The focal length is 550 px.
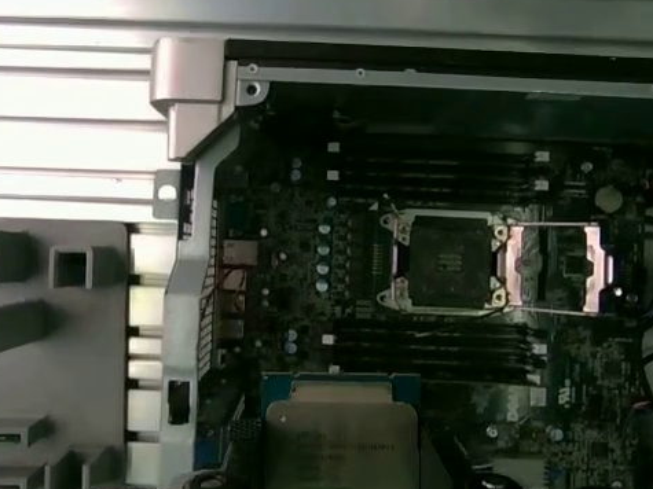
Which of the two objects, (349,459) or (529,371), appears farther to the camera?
(529,371)

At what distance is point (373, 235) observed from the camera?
398mm

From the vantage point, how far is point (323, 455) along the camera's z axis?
15.2 centimetres

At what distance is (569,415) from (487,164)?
0.630ft

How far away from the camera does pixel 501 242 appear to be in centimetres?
39.7

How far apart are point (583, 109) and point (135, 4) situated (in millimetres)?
335

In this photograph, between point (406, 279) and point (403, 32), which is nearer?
point (406, 279)

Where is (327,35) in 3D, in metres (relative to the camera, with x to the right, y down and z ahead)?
(0.001, -0.164, 0.421)

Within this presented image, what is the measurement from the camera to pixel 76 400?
1.334 ft

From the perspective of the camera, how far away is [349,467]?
0.498 ft

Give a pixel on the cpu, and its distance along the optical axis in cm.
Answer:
(338, 467), 15.2 cm

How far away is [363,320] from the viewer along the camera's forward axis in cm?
39.5

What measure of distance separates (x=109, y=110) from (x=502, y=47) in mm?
311

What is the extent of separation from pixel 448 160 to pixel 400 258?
0.080 metres

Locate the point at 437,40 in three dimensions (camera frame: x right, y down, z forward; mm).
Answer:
(87, -160, 424)

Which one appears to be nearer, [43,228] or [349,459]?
[349,459]

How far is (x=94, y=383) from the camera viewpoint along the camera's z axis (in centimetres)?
40.7

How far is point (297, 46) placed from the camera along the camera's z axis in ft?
0.815
